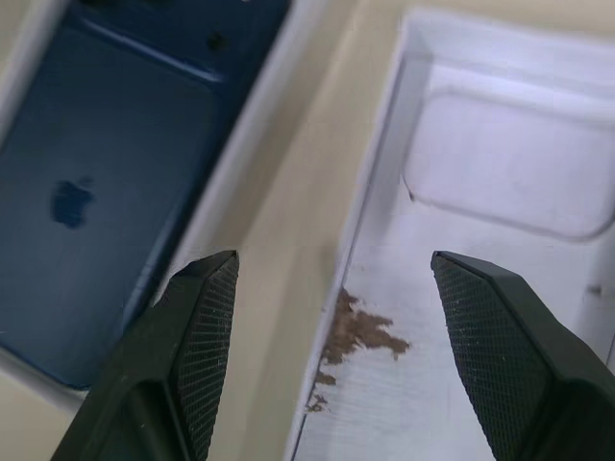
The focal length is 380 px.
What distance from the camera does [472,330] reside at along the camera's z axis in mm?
81

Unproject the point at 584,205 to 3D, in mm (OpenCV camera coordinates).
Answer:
(103, -9, 137)

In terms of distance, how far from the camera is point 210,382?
0.245 feet

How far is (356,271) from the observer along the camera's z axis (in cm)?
14.6

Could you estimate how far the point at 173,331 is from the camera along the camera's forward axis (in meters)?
0.063

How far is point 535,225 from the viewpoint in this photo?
0.139 m

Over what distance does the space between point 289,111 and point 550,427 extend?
0.127m

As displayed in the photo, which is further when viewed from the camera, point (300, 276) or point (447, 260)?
point (300, 276)

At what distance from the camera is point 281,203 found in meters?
0.150

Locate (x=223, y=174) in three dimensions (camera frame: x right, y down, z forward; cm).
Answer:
(-3.0, -2.1, 14.2)

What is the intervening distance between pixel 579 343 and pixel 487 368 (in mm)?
18

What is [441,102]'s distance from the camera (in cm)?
14.5

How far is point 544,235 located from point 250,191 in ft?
0.365

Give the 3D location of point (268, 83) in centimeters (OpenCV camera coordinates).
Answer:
(-1.3, -5.5, 14.2)

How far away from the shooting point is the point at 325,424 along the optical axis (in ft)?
0.480

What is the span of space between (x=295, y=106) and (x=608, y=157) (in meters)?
0.117

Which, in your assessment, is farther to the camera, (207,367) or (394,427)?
(394,427)

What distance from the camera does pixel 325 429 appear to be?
0.146m

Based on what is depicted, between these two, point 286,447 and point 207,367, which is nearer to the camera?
point 207,367

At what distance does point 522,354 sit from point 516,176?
9.7 centimetres

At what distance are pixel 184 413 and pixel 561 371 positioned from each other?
2.33 inches
